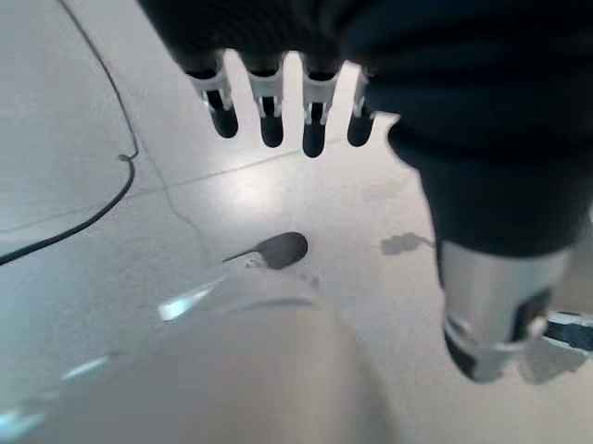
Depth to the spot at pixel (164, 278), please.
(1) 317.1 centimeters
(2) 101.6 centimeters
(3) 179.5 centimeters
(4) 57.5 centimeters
4
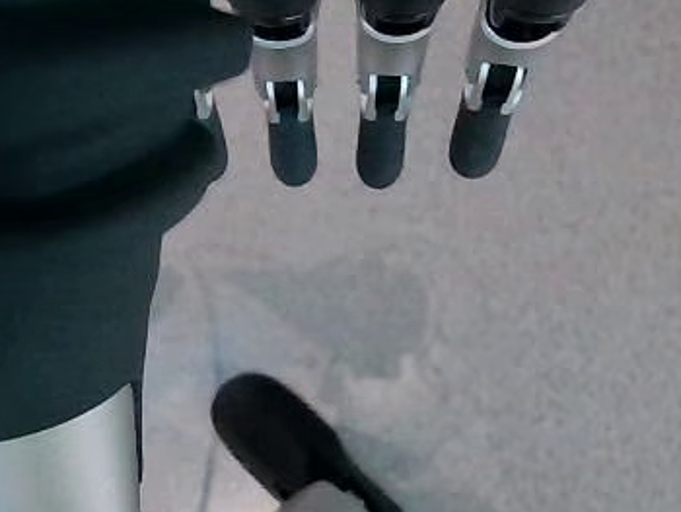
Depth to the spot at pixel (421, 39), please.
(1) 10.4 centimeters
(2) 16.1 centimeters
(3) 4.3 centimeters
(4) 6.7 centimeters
2
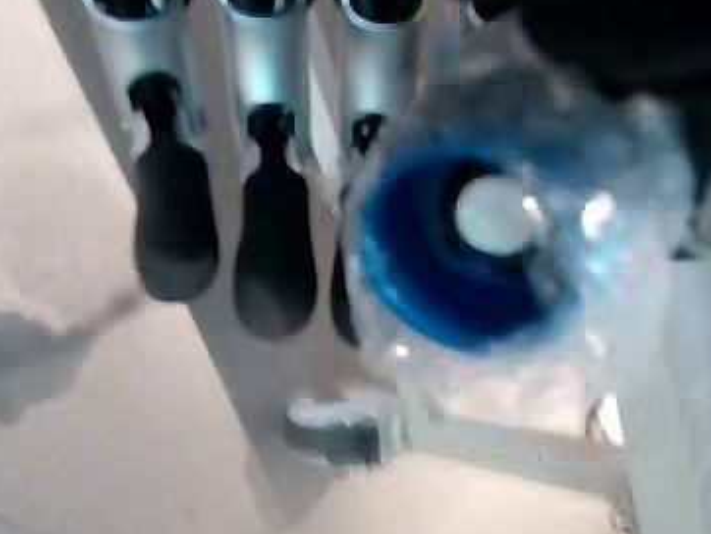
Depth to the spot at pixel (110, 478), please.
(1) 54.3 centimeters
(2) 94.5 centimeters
1
